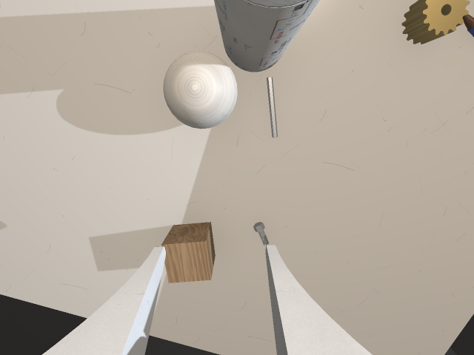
Is the driver bit less than 200 millimetres from the gripper's fingertips?
Yes.
Along the line the hand is pointing, how far ahead of the fingertips does the gear lie, in mm? Digits only.
123
How far back from the lens is the ball, in mm? Digits only.
159
remaining gripper advance to the can, in mm? Digits only.
37
Should the TCP slide left or right to align with the ball?
left
Lateral offset, tool tip to the bolt, in mm? Digits only. Count right as positive.
36
Before grasping the can, does the gripper need to go left?
No.
Hey, is point [421, 129] within 440 millimetres of your fingertips right now?
Yes.
